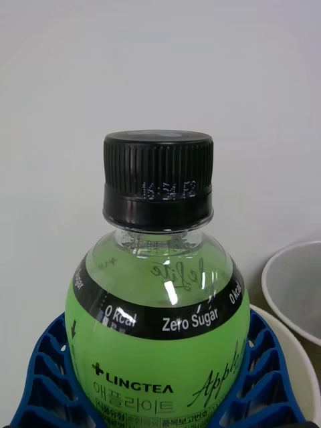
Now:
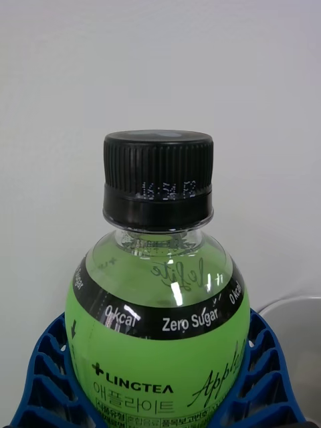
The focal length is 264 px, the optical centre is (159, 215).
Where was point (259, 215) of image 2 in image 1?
[261, 176]
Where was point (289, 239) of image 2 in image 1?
[291, 194]
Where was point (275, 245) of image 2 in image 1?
[278, 199]
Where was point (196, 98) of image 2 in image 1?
[203, 92]
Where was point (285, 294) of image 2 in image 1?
[293, 242]
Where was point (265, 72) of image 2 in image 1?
[254, 65]
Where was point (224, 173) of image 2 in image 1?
[229, 145]
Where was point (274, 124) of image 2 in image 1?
[265, 102]
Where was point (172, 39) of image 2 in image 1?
[182, 53]
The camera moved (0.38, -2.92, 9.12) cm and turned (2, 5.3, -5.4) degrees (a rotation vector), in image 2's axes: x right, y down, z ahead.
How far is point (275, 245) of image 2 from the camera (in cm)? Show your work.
In image 1: (278, 199)
Lens distortion: small
Without the rotation = (278, 199) rotated by (-2, -5.3, 5.4) degrees = (250, 218)
Shift in y = 218 - 245 = -27 px
Pixels from centre = 218 - 215 = 3 px
Depth = (focal length * move down - pixels from centre * move ahead) / shift = (264 * (-2.92) - 3 * 9.12) / (-27) = (-770.88 - 27.36) / (-27) = -798.24 / (-27) = 29.6 cm
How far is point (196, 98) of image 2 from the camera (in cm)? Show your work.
In image 1: (203, 92)
Lens distortion: small
Without the rotation = (203, 92) rotated by (-2, -5.3, 5.4) degrees = (188, 108)
Shift in y = 108 - 98 = 10 px
Pixels from centre = 108 - 215 = -107 px
Depth = (focal length * move down - pixels from centre * move ahead) / shift = (264 * (-2.92) - (-107) * 9.12) / 10 = (-770.88 - (-975.84)) / 10 = 204.96 / 10 = 20.5 cm
